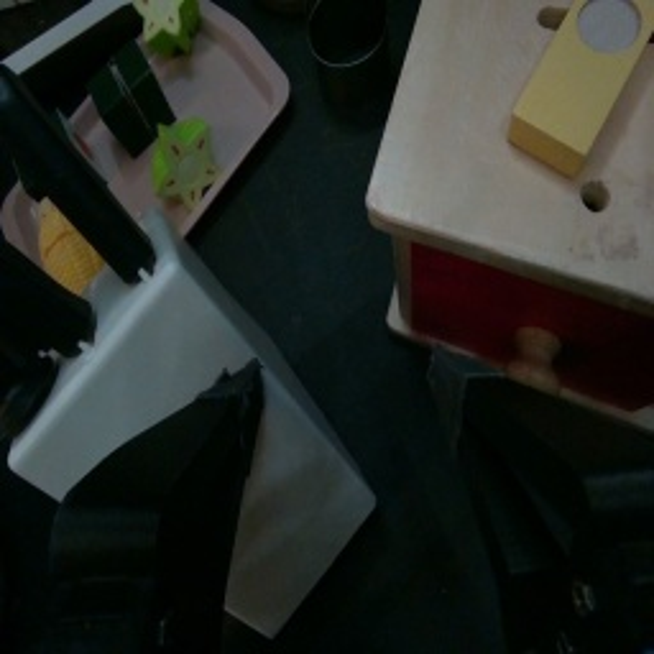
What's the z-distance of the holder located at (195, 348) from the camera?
134 mm
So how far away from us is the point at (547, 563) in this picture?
101 mm
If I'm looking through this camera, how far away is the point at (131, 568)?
70 mm
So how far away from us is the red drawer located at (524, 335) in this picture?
173 mm
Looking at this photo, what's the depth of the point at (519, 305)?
163 mm
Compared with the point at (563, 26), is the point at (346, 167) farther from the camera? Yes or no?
yes
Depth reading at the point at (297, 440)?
168 mm
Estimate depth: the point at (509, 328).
181 mm
